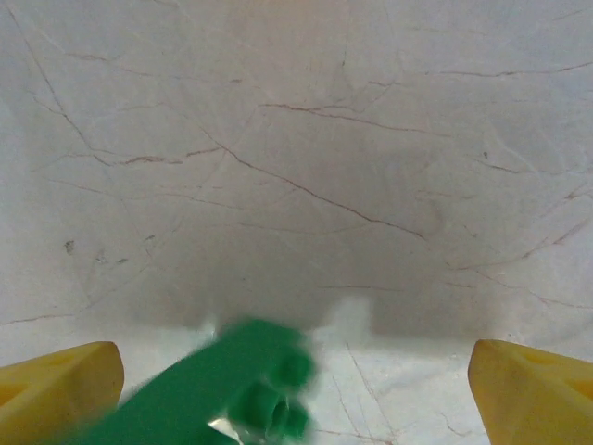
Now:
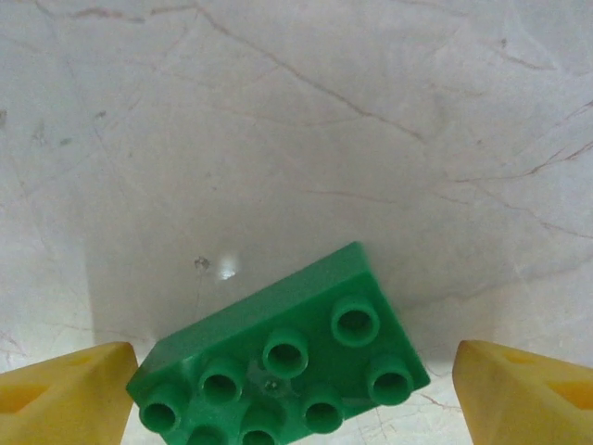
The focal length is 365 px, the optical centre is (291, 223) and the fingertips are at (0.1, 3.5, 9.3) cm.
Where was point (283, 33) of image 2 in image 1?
[297, 164]
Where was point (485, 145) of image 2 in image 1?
[480, 237]
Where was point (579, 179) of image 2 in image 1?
[567, 259]
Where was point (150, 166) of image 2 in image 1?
[194, 275]
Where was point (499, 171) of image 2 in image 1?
[495, 258]
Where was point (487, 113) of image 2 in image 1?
[478, 212]
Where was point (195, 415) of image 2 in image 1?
out of view
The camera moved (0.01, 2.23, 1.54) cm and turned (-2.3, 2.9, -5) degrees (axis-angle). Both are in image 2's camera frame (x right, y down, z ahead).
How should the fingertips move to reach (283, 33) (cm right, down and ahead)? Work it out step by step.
Same point in image 1: (297, 164)
Lens distortion: small
Without the rotation = (297, 164) rotated by (2.3, -2.9, 5) degrees = (284, 149)
Shift in y = 149 - 33 = 116 px
Pixels from centre = 149 - 223 = -74 px
Depth = (focal length * move down - pixels from centre * move ahead) / shift = (365 * 2.23 - (-74) * 1.54) / 116 = (813.95 - (-113.96)) / 116 = 927.91 / 116 = 8.0 cm
Right of the camera = (x - centre x) * depth / focal length = (283 - 291) * 8.0 / 365 = -0.2 cm
Down from the camera = (y - centre y) * depth / focal length = (33 - 223) * 8.0 / 365 = -4.2 cm
Offset = (right, down, depth) - fingertips = (-0.2, -4.2, 8.0) - (0.1, 3.5, 9.3) = (-0.3, -7.7, -1.3) cm
Between the fingers? no
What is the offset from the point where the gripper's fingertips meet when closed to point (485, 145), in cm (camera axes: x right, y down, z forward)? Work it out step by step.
Same point in image 1: (480, 237)
Lens distortion: small
Without the rotation = (480, 237) rotated by (2.3, -2.9, 5) degrees = (456, 237)
Shift in y = 237 - 145 = 92 px
Pixels from centre = 237 - 223 = 14 px
Depth = (focal length * move down - pixels from centre * move ahead) / shift = (365 * 2.23 - 14 * 1.54) / 92 = (813.95 - 21.56) / 92 = 792.39 / 92 = 8.6 cm
Right of the camera = (x - centre x) * depth / focal length = (485 - 291) * 8.6 / 365 = 4.6 cm
Down from the camera = (y - centre y) * depth / focal length = (145 - 223) * 8.6 / 365 = -1.8 cm
Offset = (right, down, depth) - fingertips = (4.6, -1.8, 8.6) - (0.1, 3.5, 9.3) = (4.5, -5.3, -0.7) cm
Between the fingers? no
